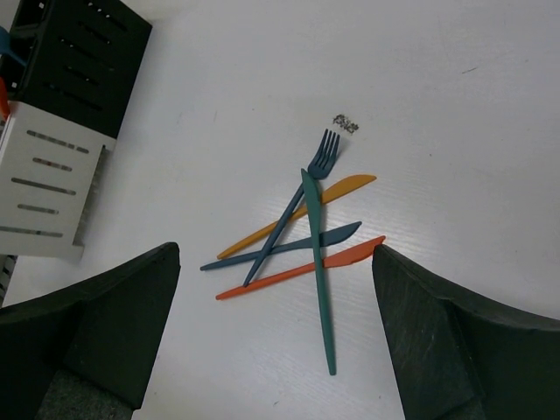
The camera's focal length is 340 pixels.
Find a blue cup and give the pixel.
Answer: No blue cup in view, so I can't say.
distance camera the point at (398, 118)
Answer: Around 31.2 cm.
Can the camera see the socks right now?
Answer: No.
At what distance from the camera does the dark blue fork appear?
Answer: Around 34.0 cm.
